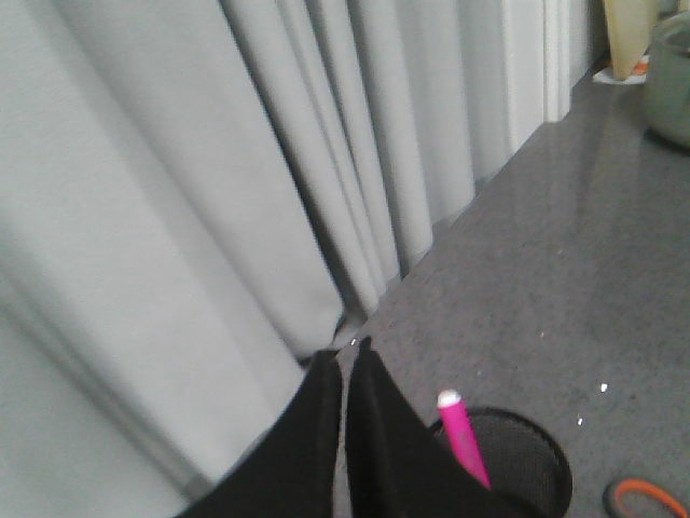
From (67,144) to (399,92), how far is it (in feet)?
1.141

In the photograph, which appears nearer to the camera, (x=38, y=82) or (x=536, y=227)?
(x=38, y=82)

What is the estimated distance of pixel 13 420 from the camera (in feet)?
1.013

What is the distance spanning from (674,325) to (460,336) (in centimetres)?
18.5

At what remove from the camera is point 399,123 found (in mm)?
567

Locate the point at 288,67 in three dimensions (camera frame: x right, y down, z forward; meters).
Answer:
(-0.044, -0.131, 0.412)

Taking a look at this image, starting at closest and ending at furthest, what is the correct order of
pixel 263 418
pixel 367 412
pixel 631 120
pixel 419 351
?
pixel 367 412, pixel 263 418, pixel 419 351, pixel 631 120

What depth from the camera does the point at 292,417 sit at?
0.083 metres

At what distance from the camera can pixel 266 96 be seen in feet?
1.394

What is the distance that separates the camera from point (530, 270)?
57.4 cm

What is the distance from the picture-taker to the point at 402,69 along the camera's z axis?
0.536 metres

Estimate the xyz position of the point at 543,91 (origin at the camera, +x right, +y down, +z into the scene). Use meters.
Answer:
(0.299, -0.221, 0.808)

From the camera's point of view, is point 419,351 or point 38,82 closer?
point 38,82

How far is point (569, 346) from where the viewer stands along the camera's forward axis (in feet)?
1.578

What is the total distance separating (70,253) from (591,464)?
38.0 cm

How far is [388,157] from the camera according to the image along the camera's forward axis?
590 millimetres

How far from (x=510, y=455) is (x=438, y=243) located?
1.122ft

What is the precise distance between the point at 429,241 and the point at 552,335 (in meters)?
0.208

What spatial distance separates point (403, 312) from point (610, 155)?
0.385 meters

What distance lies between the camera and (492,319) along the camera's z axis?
20.74 inches

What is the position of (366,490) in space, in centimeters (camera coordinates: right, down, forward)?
(0.3, 3.6, 7.7)

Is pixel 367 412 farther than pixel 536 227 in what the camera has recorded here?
No

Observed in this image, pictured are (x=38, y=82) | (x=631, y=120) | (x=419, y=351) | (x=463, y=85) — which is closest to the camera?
(x=38, y=82)
